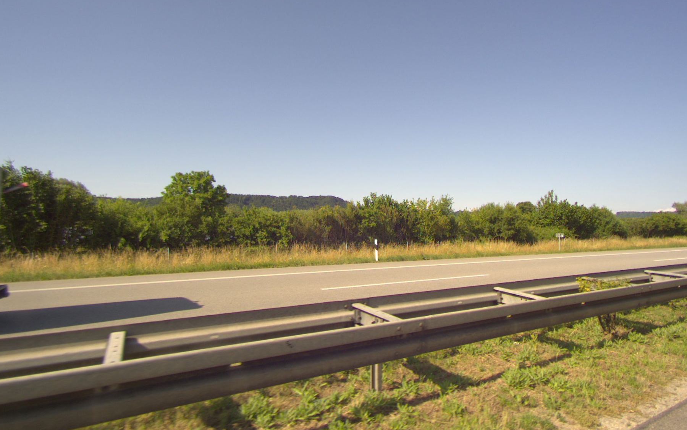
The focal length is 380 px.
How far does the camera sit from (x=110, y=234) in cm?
572

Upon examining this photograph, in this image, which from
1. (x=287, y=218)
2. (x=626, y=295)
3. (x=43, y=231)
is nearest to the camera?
(x=626, y=295)

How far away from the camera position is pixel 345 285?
890 centimetres

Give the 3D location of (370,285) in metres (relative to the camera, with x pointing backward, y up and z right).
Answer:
(-8.91, -1.61, 0.65)

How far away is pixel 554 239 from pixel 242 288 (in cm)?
3343

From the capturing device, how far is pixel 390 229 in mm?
32183

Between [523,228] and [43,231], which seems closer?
[43,231]

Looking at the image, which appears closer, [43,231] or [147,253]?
[43,231]

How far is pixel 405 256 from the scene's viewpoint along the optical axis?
18.5 m

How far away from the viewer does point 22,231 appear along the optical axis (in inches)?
204

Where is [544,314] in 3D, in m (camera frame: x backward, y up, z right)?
(-3.93, -1.00, 2.10)

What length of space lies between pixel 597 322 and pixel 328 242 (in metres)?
23.9

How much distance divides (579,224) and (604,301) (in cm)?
4570

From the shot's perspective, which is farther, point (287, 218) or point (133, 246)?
point (287, 218)

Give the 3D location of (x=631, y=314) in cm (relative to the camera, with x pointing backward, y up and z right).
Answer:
(-589, -149, 450)

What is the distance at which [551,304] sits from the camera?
4.14 meters

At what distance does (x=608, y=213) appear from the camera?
47782mm

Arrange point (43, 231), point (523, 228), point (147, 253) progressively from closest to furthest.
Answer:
point (43, 231)
point (147, 253)
point (523, 228)

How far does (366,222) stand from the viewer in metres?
28.6

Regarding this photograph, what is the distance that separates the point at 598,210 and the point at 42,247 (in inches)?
2185

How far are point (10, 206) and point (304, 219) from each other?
2253 cm

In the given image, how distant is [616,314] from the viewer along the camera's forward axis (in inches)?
228

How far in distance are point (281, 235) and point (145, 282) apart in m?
19.3
